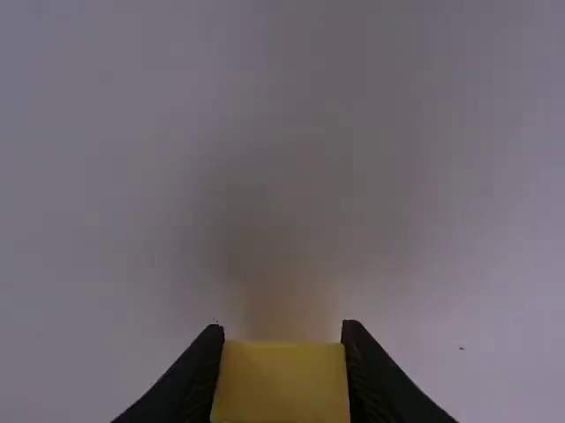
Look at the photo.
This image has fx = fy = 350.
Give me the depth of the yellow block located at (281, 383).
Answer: 3 in
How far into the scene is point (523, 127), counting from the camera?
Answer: 4 in
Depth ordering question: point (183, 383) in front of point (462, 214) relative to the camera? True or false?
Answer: True
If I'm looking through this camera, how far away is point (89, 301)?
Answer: 5 in
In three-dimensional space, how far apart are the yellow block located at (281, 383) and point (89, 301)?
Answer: 3 in
